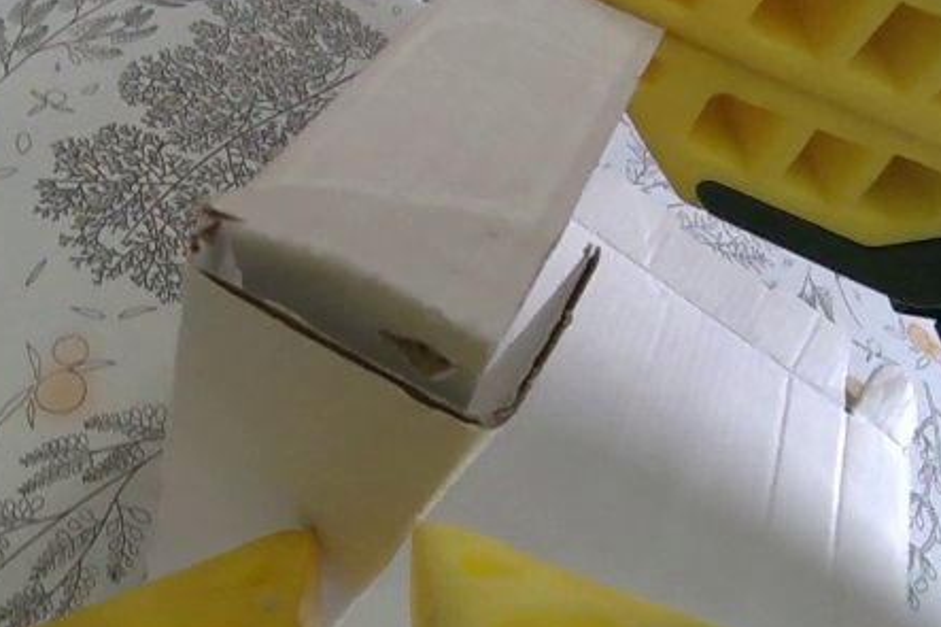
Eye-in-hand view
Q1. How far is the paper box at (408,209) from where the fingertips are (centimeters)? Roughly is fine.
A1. ~4 centimeters

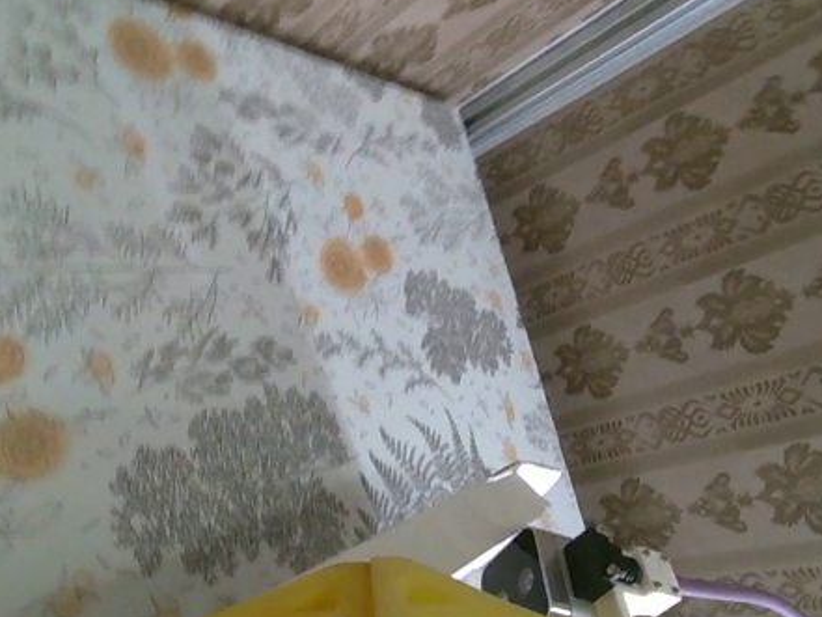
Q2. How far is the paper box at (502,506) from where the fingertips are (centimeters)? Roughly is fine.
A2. ~23 centimeters

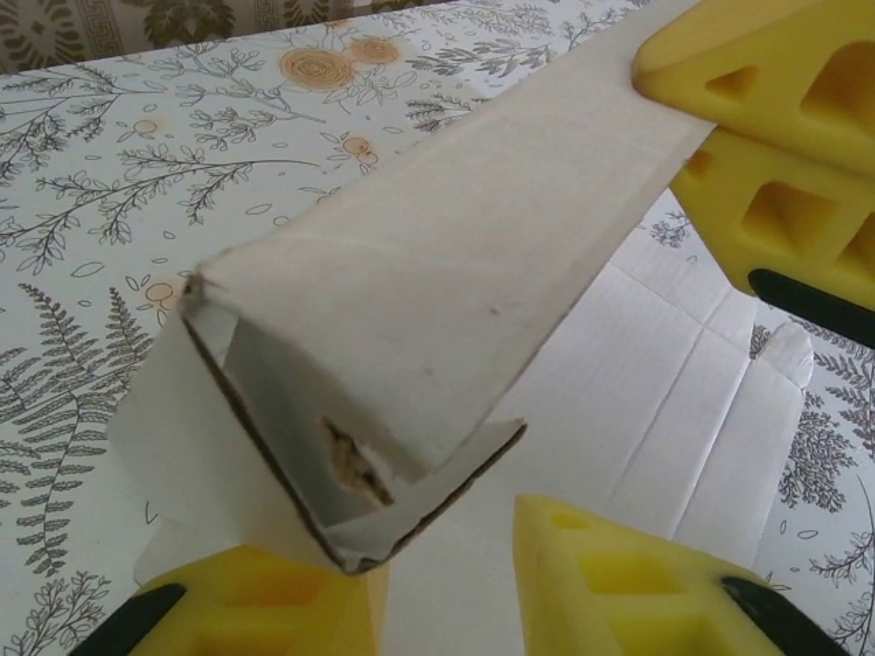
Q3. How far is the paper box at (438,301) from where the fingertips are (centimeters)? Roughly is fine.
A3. ~6 centimeters

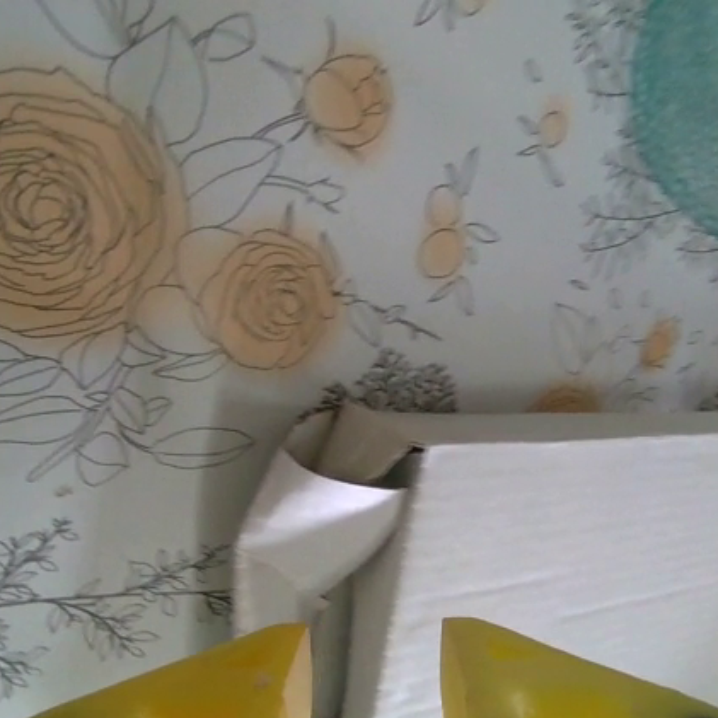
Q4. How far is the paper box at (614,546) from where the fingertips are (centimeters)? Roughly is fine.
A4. ~9 centimeters

